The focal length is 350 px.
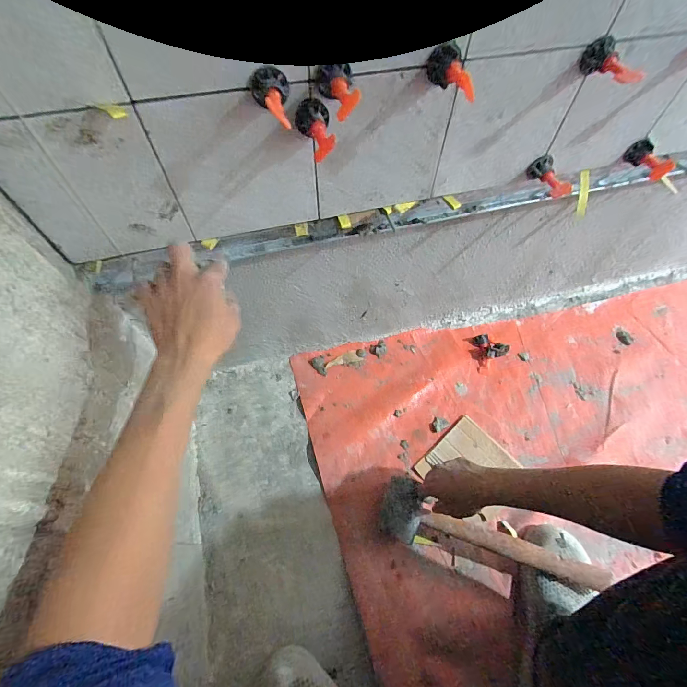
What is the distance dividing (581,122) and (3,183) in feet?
2.028

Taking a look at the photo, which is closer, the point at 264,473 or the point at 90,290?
the point at 90,290

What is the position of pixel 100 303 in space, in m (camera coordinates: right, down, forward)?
(-0.306, -0.050, 0.445)

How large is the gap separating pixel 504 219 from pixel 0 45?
597 millimetres

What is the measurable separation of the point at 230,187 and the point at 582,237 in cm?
65.2

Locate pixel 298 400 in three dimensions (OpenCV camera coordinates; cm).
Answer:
(-9.1, 11.6, 71.1)

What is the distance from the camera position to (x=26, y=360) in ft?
0.983

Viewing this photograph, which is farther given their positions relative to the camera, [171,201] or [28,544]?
[171,201]

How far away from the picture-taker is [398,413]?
694 mm

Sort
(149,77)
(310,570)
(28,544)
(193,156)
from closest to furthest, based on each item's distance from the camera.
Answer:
1. (28,544)
2. (149,77)
3. (193,156)
4. (310,570)

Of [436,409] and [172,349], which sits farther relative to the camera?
[436,409]

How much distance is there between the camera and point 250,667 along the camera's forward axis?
512mm

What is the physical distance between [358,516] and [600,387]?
21.81 inches

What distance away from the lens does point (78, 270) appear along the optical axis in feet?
1.345

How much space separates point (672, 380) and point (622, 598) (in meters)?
0.567

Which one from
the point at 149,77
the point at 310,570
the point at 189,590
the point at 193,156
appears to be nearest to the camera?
the point at 149,77

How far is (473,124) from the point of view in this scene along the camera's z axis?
391 millimetres

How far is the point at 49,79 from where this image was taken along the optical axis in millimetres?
265

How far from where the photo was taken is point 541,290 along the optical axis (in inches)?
31.76

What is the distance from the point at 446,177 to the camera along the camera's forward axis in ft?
1.463

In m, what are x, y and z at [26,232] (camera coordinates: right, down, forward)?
(-0.306, -0.107, 0.340)

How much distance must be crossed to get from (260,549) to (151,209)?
1.747 ft

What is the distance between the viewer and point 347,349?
0.767 metres
